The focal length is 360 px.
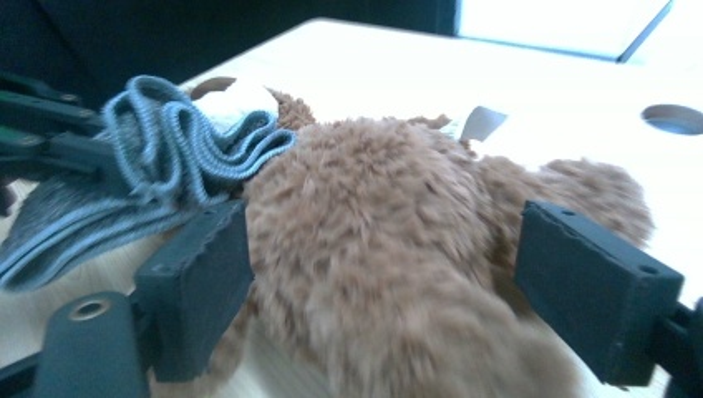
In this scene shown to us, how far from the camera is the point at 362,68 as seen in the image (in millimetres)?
469

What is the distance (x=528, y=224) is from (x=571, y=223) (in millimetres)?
12

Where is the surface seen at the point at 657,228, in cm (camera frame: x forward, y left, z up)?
(23.4, -20.1, -1.9)

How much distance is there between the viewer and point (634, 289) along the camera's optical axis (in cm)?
6.4

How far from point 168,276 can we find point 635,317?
8.4 cm

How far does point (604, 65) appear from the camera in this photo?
0.39 m

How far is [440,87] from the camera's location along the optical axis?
406 mm

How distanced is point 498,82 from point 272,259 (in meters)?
0.35

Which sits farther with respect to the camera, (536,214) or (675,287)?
(536,214)

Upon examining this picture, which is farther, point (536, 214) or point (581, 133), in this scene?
point (581, 133)

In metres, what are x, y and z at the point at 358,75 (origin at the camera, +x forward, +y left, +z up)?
(0.457, -0.010, 0.156)

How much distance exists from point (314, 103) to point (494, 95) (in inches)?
7.85

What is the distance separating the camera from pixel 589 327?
2.89 inches

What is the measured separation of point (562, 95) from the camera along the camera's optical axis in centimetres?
36.0

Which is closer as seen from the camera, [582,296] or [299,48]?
[582,296]

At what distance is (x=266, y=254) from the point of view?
0.501ft

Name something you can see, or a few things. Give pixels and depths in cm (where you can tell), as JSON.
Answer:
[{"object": "scarf", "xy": [181, 150]}, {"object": "small label", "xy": [483, 121], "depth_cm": 34.6}]

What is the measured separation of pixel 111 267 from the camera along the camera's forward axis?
28.0cm
